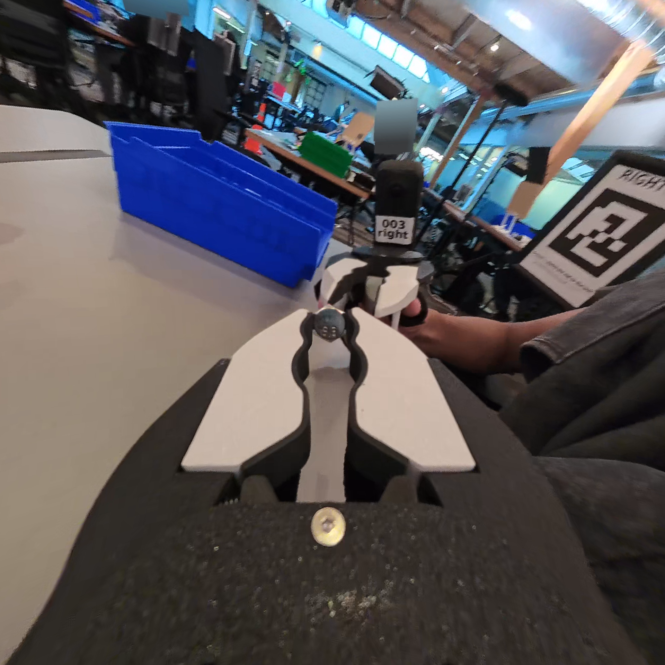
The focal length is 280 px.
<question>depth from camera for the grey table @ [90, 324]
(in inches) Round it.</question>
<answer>The camera is 9 inches from the grey table @ [90, 324].</answer>
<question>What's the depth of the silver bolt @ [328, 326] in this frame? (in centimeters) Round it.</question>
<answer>About 13 centimeters.</answer>
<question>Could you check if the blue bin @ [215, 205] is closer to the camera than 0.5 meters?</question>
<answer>yep</answer>
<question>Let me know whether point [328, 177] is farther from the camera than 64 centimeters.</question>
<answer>yep</answer>
